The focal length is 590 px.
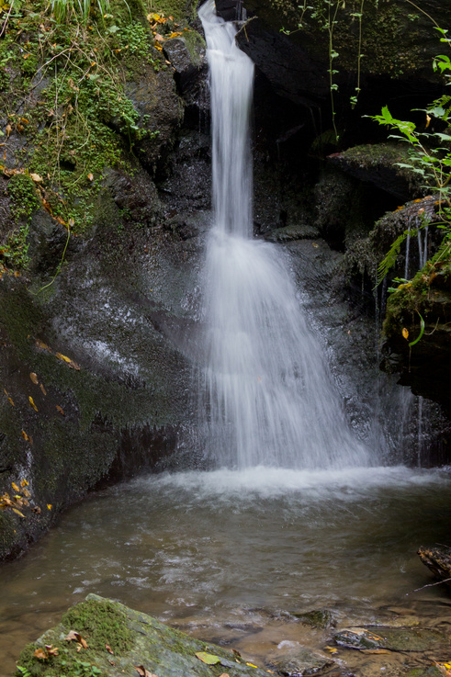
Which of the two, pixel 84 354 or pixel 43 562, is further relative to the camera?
pixel 84 354

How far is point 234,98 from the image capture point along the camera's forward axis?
8450 millimetres

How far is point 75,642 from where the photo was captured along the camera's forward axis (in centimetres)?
272

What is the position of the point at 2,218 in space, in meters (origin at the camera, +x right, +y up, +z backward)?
(-2.16, 1.18, -5.74)

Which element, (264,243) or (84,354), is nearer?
(84,354)

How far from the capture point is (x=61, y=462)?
531 centimetres

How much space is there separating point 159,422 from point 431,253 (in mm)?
3458

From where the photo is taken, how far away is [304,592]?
155 inches

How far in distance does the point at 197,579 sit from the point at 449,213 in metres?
3.24

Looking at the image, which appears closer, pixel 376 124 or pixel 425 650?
pixel 425 650

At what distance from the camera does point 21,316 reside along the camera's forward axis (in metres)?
5.54

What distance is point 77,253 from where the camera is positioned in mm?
6377

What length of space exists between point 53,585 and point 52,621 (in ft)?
1.59

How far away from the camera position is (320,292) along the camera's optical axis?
26.1 ft

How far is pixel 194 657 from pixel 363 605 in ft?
4.34

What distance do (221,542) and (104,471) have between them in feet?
5.16

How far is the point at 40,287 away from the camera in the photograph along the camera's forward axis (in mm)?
5986

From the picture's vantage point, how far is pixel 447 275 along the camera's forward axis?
13.7ft

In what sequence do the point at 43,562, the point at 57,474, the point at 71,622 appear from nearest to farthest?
1. the point at 71,622
2. the point at 43,562
3. the point at 57,474

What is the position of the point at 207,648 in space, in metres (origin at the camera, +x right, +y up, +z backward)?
(-0.08, -1.44, -2.96)

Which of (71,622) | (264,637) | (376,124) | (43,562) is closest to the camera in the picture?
(71,622)

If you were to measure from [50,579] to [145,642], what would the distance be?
4.72 ft

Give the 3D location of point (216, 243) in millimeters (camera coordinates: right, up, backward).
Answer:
(-127, 1328, -8174)
